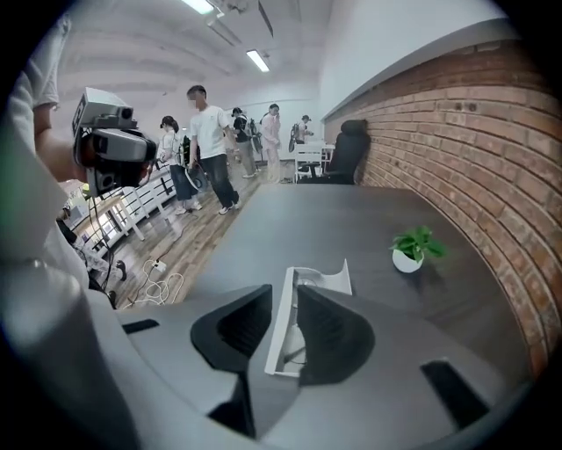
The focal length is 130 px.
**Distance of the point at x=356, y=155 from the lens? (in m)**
~1.123 metres.

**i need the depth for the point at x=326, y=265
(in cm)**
~24.9 centimetres.

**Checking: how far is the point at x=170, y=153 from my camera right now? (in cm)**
~165.8 centimetres.

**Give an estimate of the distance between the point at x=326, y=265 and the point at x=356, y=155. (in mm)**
~1295 millimetres.

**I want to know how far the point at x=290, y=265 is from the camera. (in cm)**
~25.6 centimetres.

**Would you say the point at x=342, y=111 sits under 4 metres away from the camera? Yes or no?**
Yes.

